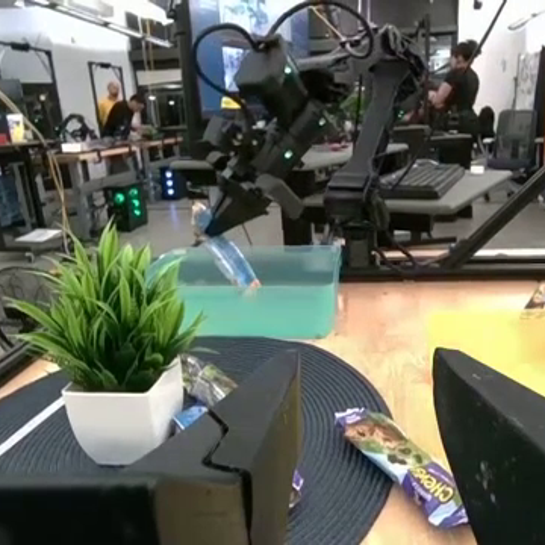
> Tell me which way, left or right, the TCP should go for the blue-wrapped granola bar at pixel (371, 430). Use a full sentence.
The side of the gripper that the blue-wrapped granola bar at pixel (371, 430) is on is the right.
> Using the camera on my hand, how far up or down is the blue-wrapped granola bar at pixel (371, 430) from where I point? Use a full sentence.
To line the gripper up with the blue-wrapped granola bar at pixel (371, 430) in its own frame, it must move 18.4 cm down.
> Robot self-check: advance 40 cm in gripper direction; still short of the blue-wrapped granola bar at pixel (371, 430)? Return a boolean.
False
